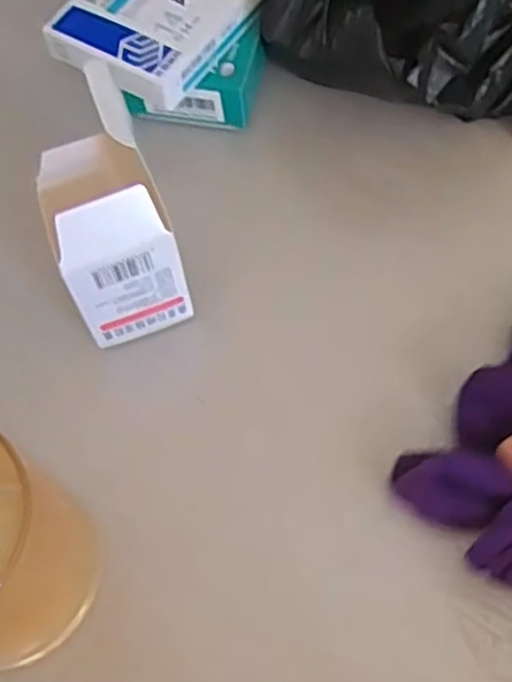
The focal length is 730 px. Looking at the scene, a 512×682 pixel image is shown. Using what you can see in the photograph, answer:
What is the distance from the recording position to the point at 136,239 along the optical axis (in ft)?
1.04

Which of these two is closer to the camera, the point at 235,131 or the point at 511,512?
the point at 511,512

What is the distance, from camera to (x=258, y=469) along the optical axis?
13.36 inches

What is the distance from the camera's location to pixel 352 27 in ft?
1.18

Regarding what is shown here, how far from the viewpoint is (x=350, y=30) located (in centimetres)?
36.1

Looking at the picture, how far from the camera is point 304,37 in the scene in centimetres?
38.2

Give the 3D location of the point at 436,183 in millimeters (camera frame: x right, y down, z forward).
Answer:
(100, -87, 408)

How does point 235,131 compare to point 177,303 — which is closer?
point 177,303

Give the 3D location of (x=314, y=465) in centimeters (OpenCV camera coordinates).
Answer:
(2.8, 5.9, 33.9)

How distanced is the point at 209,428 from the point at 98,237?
0.338 ft

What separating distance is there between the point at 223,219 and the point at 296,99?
0.09 meters

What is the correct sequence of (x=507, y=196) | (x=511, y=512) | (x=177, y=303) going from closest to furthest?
(x=511, y=512)
(x=177, y=303)
(x=507, y=196)

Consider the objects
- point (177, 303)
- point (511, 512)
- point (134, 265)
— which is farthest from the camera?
point (177, 303)

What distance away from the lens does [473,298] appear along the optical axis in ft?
1.22

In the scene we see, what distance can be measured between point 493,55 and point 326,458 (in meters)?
0.22

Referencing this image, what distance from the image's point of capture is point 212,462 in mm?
342

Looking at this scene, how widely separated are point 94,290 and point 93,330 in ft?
0.11

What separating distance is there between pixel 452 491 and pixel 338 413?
0.07 metres

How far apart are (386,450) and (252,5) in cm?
25.7

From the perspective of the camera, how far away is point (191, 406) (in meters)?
0.36

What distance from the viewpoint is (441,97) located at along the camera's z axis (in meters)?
0.37

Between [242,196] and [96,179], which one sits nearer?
[96,179]

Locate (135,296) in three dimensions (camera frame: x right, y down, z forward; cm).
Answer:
(-5.6, -2.0, 34.4)
